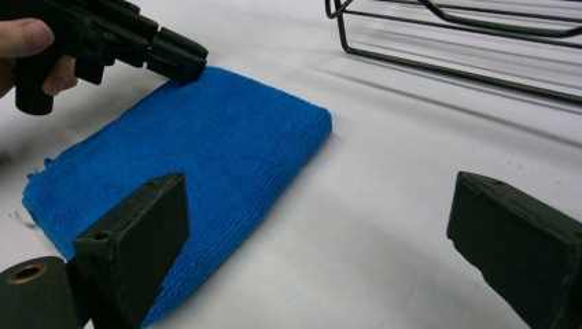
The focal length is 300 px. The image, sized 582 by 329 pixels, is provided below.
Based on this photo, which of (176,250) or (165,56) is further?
(165,56)

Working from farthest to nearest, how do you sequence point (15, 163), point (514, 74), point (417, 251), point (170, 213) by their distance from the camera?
1. point (15, 163)
2. point (514, 74)
3. point (417, 251)
4. point (170, 213)

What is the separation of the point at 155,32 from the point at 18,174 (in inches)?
6.39

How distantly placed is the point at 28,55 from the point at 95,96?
0.324 ft

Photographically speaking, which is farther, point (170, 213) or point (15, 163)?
point (15, 163)

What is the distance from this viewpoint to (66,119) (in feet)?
0.898

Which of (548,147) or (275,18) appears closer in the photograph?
(548,147)

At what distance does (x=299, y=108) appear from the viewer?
0.182 metres

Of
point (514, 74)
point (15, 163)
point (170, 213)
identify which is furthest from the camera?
point (15, 163)

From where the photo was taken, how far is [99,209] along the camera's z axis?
18.1 cm

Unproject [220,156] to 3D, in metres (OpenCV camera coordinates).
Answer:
(-0.043, -0.004, 0.182)

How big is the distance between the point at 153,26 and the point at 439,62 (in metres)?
0.214

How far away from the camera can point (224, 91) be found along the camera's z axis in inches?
8.42

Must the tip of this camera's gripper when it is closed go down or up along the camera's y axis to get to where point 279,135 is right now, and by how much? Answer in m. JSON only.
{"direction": "up", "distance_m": 0.024}

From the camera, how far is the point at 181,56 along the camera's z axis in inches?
8.75

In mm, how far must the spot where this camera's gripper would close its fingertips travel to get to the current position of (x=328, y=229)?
46

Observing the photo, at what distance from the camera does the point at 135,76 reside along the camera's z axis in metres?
0.288

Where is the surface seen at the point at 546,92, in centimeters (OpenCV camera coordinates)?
(14.0, -3.9, 16.1)

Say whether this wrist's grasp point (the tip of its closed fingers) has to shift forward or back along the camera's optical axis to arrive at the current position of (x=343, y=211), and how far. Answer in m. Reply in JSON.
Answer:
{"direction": "forward", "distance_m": 0.040}

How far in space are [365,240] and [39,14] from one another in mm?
230

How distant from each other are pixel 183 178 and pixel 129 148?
0.144 m

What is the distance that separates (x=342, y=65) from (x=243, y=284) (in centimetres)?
16.4

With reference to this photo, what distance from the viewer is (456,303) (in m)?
0.118

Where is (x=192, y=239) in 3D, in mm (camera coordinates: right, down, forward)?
(-49, 38, 149)

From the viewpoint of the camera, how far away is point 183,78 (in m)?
0.231

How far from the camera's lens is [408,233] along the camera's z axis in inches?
5.44

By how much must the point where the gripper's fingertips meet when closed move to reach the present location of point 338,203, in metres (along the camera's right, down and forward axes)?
(0.016, 0.014, 0.044)
